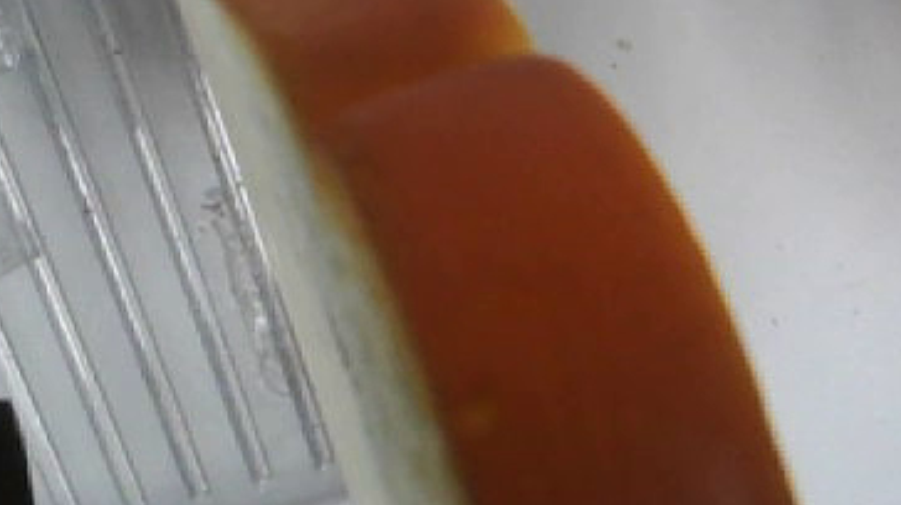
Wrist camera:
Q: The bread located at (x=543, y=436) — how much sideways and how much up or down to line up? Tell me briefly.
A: Move 1 millimeter right and 35 millimeters up to align with the bread located at (x=543, y=436).
